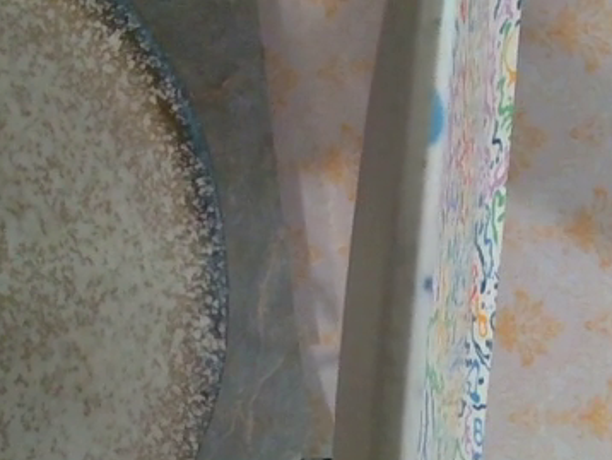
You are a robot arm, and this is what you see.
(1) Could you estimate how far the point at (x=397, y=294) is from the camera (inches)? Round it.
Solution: 2 inches
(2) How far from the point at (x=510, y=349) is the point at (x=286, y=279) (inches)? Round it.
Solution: 7 inches
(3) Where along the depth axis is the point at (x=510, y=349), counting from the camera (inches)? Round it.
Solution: 20 inches
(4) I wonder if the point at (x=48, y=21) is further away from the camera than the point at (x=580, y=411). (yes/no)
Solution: no
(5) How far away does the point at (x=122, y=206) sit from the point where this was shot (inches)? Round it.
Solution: 12 inches
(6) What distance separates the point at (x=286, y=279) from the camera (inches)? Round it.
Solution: 19 inches
